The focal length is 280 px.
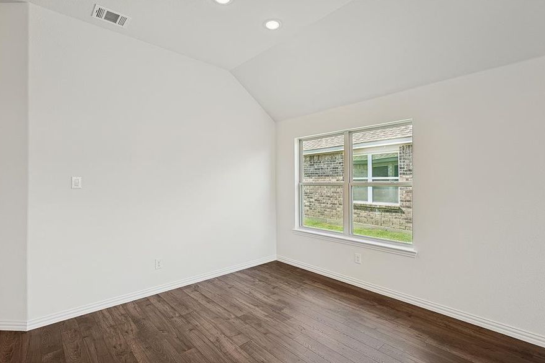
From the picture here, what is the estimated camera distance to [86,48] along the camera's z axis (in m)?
2.78

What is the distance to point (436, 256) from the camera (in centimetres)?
277

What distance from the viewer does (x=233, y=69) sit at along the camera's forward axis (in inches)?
153

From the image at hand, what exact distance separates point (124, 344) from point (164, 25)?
2.94 metres

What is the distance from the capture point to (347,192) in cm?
369

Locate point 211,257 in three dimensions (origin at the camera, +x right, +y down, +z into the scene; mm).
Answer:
(-820, 1034, 3781)

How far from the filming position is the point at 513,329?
2.31 m

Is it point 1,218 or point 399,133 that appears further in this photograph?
point 399,133

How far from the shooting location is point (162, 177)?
10.9ft

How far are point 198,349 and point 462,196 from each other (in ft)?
8.72

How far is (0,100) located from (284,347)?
3.16 m

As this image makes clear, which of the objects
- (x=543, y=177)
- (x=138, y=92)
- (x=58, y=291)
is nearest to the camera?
(x=543, y=177)

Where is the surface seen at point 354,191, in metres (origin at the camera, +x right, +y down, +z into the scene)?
(1.07, 0.13, 3.66)

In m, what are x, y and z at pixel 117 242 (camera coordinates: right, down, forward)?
(-1.66, 0.65, 2.98)

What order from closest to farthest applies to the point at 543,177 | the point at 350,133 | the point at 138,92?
the point at 543,177
the point at 138,92
the point at 350,133

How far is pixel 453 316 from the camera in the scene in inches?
103

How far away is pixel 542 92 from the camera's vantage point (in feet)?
7.18

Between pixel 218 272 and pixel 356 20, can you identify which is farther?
pixel 218 272

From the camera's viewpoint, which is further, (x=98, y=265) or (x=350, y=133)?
(x=350, y=133)

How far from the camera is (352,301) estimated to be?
9.85 ft

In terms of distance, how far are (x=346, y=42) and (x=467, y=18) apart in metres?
1.02

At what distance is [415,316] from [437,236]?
2.61 feet

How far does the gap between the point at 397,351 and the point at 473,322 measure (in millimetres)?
932
